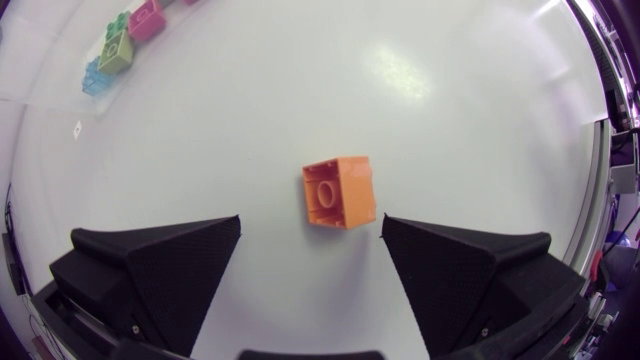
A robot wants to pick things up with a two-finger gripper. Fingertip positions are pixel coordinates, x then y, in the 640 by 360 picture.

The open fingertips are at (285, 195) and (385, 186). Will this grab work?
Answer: Yes

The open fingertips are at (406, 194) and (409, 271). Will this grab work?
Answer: No

